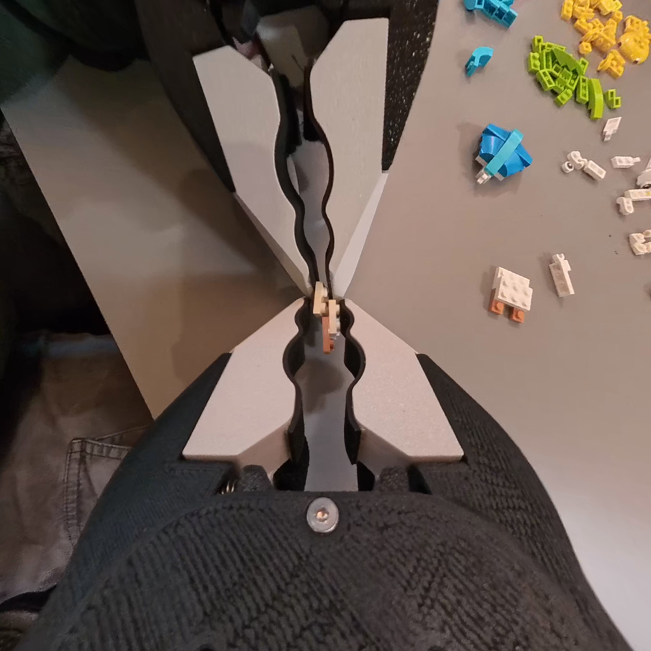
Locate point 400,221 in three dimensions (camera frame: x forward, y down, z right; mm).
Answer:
(178, -68, 49)

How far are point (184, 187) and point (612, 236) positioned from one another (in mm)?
309

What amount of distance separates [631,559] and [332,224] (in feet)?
0.877

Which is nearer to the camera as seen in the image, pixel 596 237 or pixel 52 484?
pixel 52 484

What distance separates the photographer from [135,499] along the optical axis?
0.184ft

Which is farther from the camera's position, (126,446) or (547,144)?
(547,144)

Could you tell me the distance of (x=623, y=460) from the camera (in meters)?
0.179

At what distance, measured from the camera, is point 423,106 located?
198 mm

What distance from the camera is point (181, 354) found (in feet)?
0.456

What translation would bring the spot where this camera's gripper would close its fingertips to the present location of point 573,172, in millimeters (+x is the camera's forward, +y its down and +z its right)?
(64, -108, 197)

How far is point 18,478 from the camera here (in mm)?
180

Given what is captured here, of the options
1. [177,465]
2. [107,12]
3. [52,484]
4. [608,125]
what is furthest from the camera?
[608,125]

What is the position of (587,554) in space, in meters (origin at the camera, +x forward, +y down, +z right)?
(0.163, 0.136, 0.156)

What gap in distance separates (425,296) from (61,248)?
0.361m

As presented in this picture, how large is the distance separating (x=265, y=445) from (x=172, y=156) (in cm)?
17.0

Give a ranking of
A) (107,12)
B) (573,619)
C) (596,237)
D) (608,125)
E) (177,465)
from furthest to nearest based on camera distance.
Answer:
(608,125), (596,237), (107,12), (177,465), (573,619)

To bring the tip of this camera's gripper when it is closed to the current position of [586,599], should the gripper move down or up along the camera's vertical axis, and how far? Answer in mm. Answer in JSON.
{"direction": "down", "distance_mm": 57}

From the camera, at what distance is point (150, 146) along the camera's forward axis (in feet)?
0.503

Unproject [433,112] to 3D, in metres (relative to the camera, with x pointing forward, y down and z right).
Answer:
(0.199, -0.156, 0.079)

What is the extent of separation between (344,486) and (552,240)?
222 mm

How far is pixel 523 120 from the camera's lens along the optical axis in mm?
216

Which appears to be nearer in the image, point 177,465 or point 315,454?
point 177,465

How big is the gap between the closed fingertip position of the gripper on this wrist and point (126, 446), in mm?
173

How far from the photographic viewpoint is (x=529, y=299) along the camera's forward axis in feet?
0.589

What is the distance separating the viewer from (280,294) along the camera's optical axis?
0.506 feet

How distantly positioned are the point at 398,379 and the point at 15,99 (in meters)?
0.236

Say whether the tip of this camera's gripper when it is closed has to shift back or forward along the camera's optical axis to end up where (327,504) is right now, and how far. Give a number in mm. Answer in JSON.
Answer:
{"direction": "back", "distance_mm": 101}
